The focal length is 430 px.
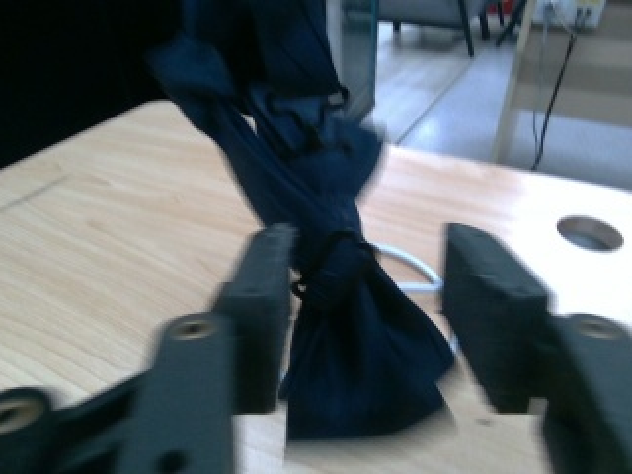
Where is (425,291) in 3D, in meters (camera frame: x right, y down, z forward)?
(0.076, 0.037, 0.292)

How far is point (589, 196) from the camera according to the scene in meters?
0.379

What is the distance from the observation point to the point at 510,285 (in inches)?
2.93

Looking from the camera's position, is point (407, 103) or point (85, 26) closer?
point (85, 26)

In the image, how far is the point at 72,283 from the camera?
316mm

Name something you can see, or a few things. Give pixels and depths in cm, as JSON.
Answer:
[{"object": "table", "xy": [66, 259], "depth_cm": 33.8}, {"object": "dark blue cloth", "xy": [342, 326], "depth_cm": 11.6}]

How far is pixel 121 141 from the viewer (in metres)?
0.501

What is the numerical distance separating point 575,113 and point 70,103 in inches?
55.26

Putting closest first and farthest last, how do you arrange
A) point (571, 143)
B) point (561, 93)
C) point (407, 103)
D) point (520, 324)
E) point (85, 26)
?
point (520, 324), point (85, 26), point (561, 93), point (571, 143), point (407, 103)

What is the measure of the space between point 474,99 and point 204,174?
2165mm

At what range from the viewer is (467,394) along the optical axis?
0.231 meters

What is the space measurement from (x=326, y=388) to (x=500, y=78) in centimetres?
279.6

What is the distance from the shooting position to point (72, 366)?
10.19 inches

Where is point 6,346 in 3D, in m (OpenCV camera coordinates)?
(-0.191, 0.068, 0.273)

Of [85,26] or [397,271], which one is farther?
[85,26]

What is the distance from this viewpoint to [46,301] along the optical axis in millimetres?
303

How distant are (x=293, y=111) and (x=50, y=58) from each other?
3.666 feet

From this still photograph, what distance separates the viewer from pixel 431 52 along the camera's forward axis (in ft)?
9.791
